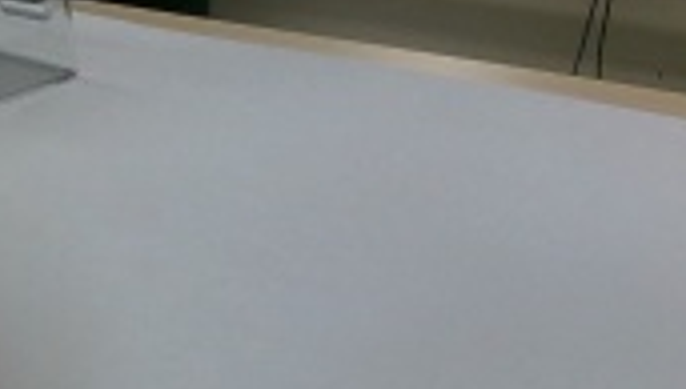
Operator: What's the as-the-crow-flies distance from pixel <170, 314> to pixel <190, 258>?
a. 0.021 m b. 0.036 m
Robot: b. 0.036 m
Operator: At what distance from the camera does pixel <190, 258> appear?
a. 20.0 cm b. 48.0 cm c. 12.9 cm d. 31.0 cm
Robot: d. 31.0 cm
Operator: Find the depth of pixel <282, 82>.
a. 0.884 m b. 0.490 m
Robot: b. 0.490 m
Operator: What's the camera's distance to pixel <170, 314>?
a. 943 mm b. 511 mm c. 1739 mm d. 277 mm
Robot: d. 277 mm
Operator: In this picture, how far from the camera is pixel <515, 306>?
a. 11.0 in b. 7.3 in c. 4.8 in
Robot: a. 11.0 in
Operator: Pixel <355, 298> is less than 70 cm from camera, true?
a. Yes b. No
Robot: a. Yes
